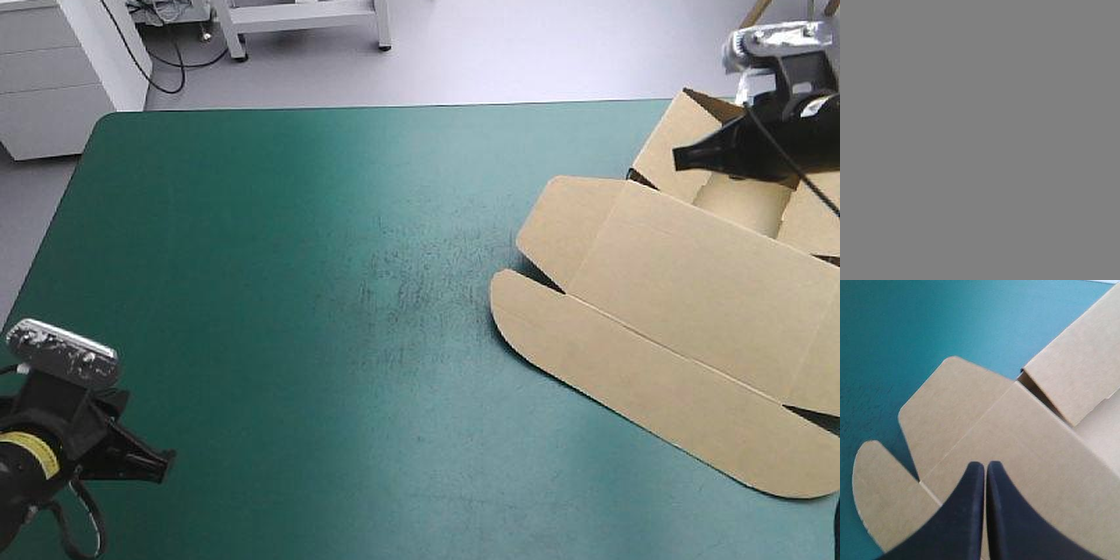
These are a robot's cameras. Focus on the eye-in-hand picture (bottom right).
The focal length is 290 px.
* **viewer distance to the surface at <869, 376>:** 19 inches
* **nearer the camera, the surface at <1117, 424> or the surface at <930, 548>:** the surface at <930, 548>
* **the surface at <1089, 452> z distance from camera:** 11 inches
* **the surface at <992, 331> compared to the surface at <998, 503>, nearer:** the surface at <998, 503>
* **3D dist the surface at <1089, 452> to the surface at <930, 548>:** 10 inches
